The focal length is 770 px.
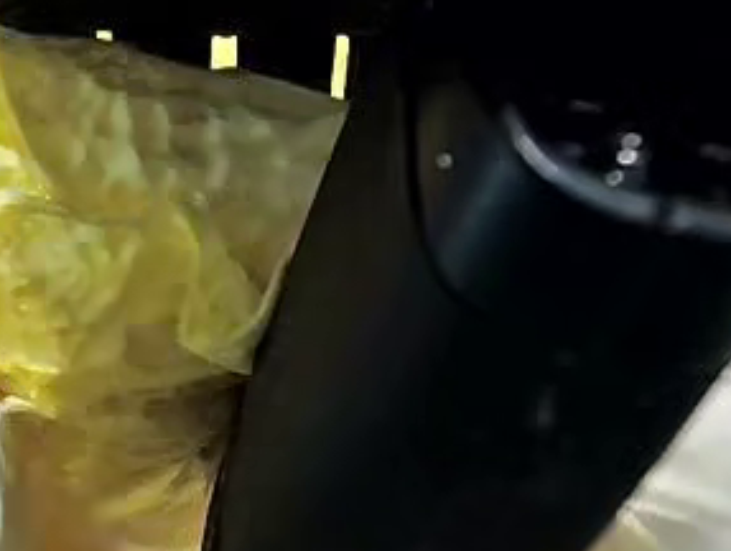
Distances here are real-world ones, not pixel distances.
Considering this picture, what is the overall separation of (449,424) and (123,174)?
3.8 cm

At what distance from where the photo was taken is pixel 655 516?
0.126 meters

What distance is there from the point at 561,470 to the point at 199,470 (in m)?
0.040

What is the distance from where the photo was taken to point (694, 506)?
0.128m

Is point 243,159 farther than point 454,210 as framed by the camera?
Yes

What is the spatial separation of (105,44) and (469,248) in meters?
0.044

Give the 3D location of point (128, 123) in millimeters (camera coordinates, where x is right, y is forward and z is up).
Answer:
(-23, 73, 15)

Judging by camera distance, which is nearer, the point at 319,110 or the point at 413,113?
the point at 413,113

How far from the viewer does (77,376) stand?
0.077 m

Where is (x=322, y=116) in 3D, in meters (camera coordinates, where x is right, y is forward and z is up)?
(-0.004, 0.076, 0.016)

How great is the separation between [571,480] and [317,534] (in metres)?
0.024

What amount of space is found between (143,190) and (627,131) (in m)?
0.043

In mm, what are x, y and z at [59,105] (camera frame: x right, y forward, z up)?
(-30, 72, 17)

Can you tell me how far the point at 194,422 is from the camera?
8.2cm

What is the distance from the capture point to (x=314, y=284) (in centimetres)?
6.8

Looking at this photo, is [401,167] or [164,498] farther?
[164,498]

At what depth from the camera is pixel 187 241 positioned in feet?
0.238

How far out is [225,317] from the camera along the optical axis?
0.075 meters

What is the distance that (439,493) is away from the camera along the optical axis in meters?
0.068

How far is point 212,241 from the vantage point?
73mm
